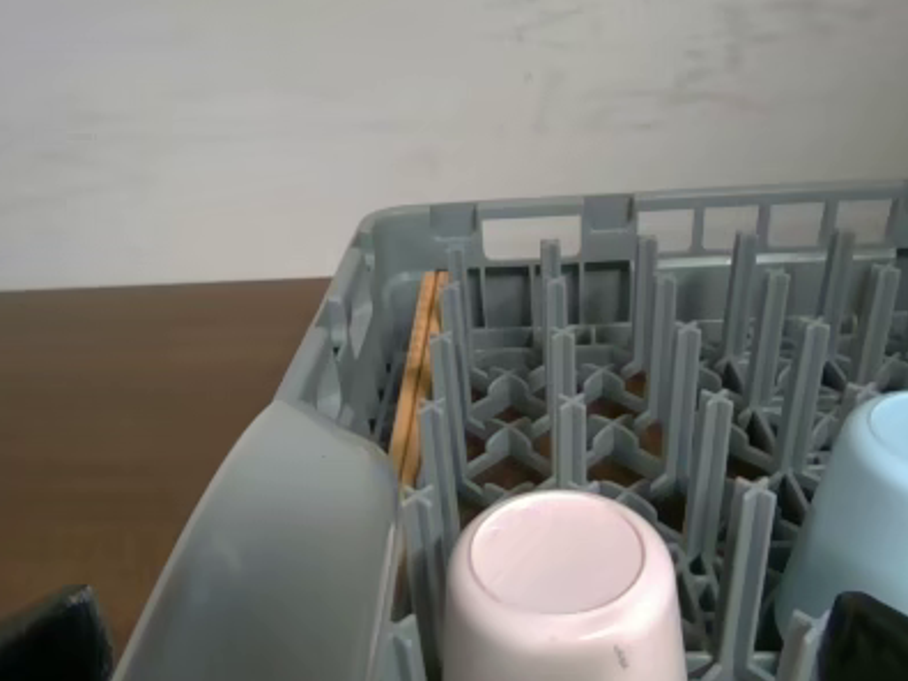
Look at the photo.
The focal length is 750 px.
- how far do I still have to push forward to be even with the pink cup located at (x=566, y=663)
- 6 cm
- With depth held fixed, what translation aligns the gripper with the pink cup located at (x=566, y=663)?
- 2 cm right, 7 cm down
